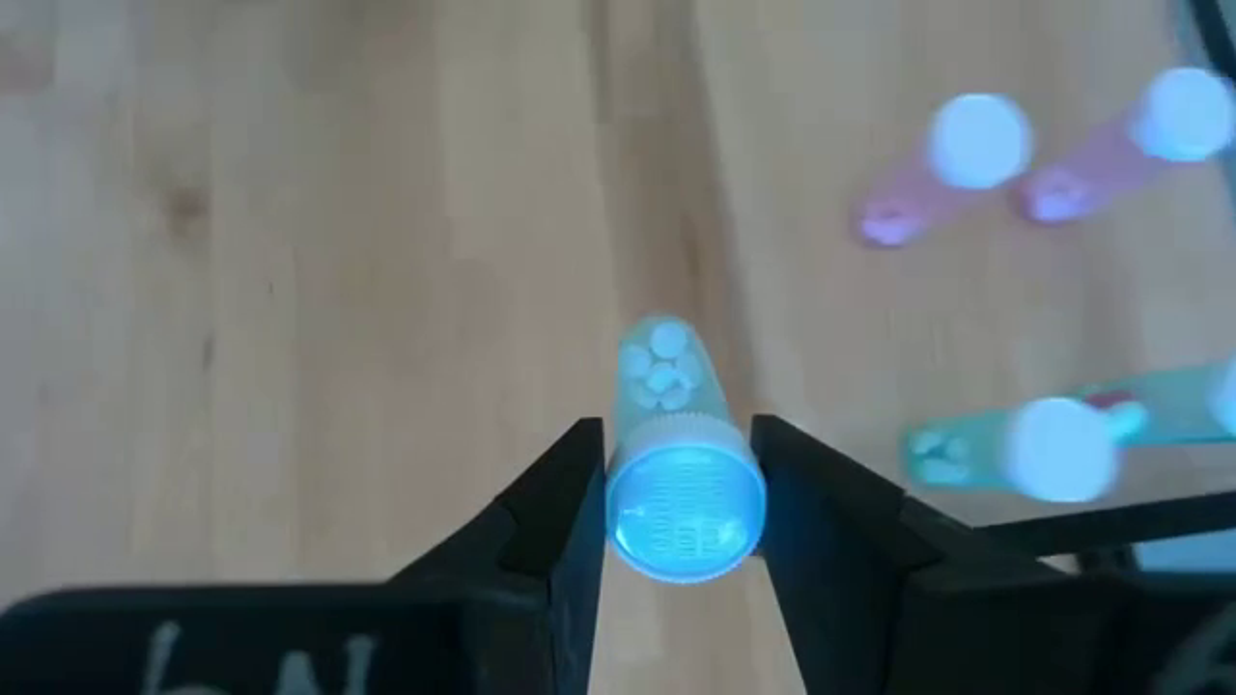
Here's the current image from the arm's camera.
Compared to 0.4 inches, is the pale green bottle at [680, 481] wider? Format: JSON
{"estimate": true}

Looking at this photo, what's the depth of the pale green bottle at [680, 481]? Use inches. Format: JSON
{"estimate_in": 3.7}

